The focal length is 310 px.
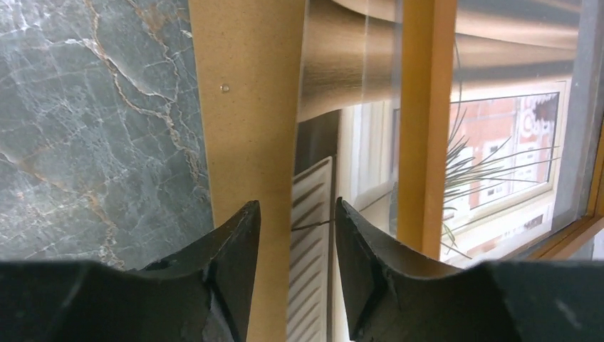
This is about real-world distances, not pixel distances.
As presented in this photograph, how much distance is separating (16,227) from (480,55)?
0.312 meters

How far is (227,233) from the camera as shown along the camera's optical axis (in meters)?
0.099

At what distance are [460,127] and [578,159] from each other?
0.887ft

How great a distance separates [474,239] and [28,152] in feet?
1.092

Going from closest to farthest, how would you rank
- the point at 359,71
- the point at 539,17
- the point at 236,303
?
1. the point at 236,303
2. the point at 359,71
3. the point at 539,17

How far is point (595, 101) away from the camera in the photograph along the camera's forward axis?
38.9cm

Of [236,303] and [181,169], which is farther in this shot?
[181,169]

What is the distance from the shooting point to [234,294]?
8.6 cm

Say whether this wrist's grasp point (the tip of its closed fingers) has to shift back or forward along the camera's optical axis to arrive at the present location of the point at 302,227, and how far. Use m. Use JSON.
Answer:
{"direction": "forward", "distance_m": 0.030}

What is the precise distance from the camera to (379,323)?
0.063 metres

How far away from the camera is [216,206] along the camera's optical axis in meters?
0.163

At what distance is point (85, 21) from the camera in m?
0.126

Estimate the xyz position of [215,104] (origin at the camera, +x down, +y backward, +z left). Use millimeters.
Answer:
(-34, -153, 42)

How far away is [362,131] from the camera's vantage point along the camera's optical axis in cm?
18.8

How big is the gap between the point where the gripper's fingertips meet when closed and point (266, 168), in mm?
34

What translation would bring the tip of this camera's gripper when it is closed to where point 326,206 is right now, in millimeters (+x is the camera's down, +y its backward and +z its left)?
(4, -36, -17)

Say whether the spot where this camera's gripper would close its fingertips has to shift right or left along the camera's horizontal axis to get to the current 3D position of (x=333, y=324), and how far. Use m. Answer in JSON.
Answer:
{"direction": "right", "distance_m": 0.023}

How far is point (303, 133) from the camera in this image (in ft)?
0.565

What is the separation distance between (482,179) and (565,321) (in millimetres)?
287

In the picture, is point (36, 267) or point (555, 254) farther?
point (555, 254)

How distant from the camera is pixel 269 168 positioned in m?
0.173

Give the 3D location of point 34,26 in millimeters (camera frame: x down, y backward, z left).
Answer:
(-57, -119, 103)

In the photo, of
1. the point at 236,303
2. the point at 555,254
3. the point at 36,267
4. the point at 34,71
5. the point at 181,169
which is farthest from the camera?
the point at 555,254

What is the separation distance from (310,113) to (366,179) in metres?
0.055

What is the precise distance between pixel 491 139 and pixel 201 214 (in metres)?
0.255

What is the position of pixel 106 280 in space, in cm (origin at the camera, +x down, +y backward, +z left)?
(1.2, -3.5, 2.2)

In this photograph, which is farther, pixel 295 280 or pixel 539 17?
pixel 539 17
